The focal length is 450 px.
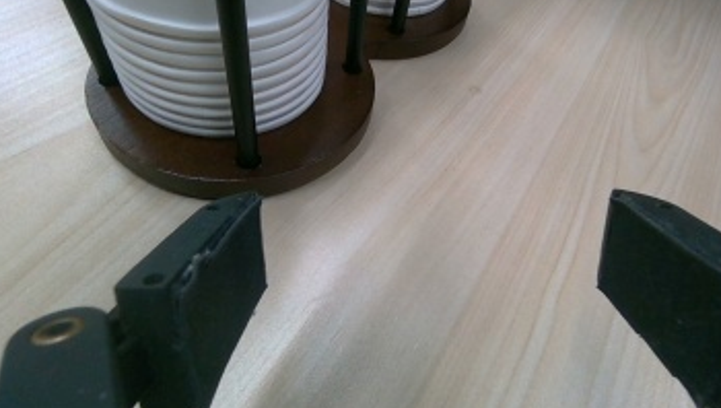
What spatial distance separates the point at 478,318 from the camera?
14.2 cm

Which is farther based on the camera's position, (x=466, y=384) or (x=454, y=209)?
(x=454, y=209)

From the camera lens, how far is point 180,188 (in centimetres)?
15.2

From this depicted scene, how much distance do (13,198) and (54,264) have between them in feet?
0.099

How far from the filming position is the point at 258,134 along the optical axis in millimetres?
160

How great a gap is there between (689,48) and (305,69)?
0.801 feet

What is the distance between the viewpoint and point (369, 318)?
139 mm

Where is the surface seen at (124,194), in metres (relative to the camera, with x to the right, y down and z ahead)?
(-0.079, -0.003, 0.155)

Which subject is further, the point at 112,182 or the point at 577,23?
the point at 577,23

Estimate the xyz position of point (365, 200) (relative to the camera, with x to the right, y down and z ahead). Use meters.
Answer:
(0.002, -0.001, 0.164)

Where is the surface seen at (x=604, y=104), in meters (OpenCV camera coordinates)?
(0.122, -0.050, 0.213)

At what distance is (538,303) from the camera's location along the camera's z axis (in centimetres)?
14.7

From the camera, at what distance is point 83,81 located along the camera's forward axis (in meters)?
0.182

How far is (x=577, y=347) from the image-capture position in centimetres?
14.0

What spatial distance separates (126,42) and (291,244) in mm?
78

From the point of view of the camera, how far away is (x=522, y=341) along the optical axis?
14.0 centimetres

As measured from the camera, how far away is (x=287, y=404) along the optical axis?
0.403 ft

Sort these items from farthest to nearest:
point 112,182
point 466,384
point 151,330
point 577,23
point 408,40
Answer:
point 577,23, point 408,40, point 112,182, point 466,384, point 151,330

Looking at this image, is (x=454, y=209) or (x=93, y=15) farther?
(x=454, y=209)

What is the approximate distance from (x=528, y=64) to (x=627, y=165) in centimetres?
7.2

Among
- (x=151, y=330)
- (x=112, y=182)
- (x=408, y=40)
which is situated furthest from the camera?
(x=408, y=40)

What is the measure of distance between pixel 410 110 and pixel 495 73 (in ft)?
0.184

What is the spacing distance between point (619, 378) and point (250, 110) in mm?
139
